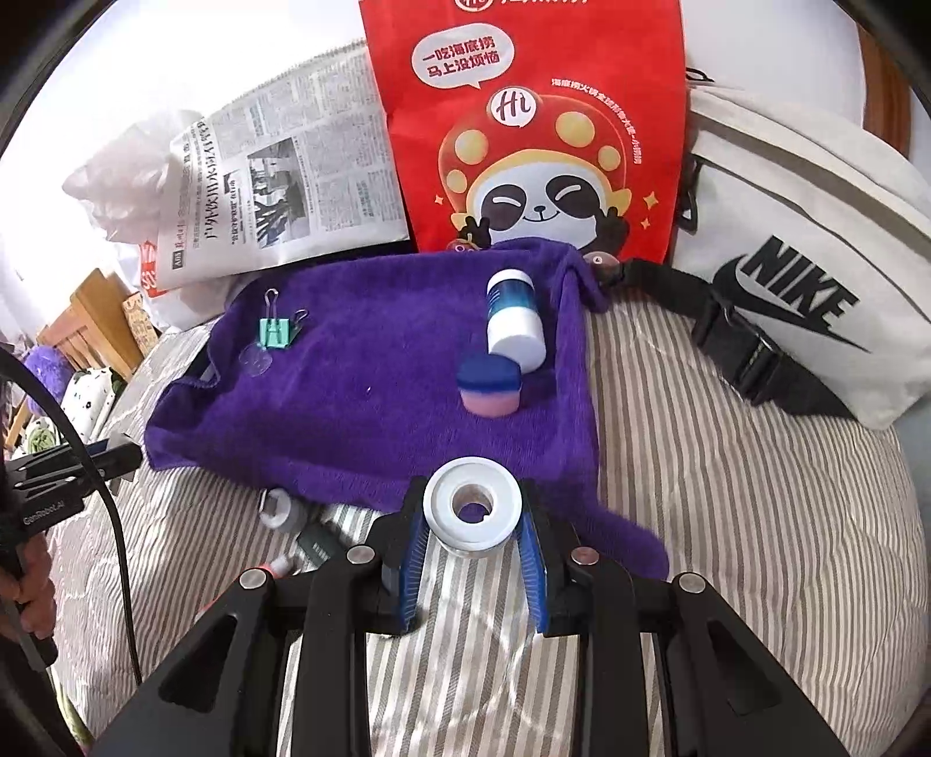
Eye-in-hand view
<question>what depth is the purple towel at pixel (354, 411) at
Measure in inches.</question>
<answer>Approximately 9.1 in.</answer>
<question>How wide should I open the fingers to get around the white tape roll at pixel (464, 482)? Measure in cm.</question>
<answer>Best guess: 2.9 cm.</answer>
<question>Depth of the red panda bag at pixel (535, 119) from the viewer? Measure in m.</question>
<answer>Approximately 0.199 m.</answer>
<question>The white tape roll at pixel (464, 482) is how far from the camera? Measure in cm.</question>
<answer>Looks like 11.0 cm.</answer>
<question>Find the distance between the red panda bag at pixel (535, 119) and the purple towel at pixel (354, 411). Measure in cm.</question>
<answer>Close to 24.5 cm.</answer>
